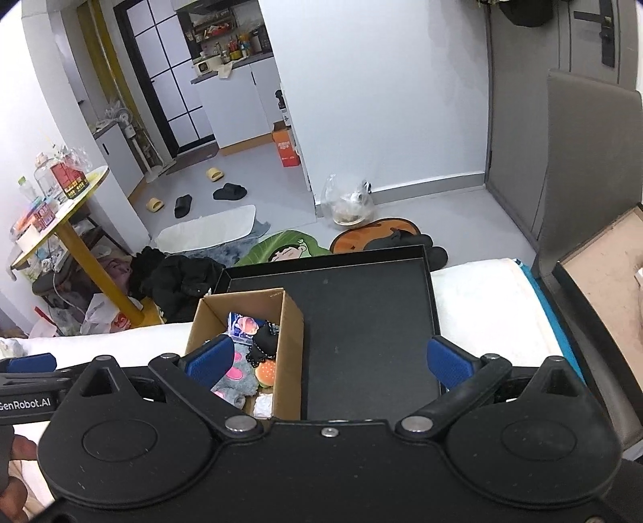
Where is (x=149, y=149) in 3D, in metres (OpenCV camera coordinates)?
(-1.902, -1.229, 2.547)

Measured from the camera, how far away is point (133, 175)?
2305 millimetres

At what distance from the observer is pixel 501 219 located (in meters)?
1.243

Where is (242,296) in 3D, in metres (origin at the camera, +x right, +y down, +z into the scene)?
(-0.139, 0.048, 0.456)

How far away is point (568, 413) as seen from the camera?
47mm

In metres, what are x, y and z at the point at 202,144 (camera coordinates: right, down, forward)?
(-1.353, -1.291, 2.776)

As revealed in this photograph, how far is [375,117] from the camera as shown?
1172 millimetres

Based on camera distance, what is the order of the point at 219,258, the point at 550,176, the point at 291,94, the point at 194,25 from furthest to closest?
1. the point at 194,25
2. the point at 219,258
3. the point at 291,94
4. the point at 550,176

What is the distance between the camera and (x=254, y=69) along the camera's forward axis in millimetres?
1905

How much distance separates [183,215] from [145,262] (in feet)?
1.698

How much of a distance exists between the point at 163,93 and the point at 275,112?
1.324 meters

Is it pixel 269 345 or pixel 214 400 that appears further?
pixel 269 345

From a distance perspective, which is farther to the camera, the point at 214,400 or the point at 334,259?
the point at 334,259

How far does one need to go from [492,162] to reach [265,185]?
1355 millimetres

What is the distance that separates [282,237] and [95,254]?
109.8 cm

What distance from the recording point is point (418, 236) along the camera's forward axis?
119.3 cm

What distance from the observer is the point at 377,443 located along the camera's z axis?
5.1cm

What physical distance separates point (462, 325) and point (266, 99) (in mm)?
2311

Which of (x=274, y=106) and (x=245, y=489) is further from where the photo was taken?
(x=274, y=106)

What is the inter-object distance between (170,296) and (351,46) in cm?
122.4

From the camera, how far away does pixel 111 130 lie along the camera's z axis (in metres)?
1.944

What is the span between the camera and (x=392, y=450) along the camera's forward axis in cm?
4.9

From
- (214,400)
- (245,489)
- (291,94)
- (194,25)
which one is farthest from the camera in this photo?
(194,25)
